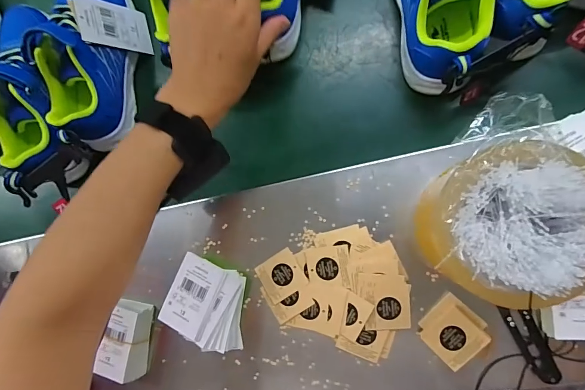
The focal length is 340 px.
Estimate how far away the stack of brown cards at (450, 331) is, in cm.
32.1
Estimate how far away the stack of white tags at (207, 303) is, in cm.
35.6
